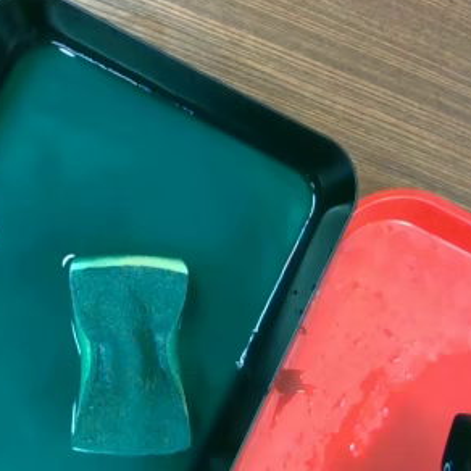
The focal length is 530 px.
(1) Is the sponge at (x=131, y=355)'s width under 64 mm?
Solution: yes
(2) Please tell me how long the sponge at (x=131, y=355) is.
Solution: 90 mm
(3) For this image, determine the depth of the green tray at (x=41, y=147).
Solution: 263 mm
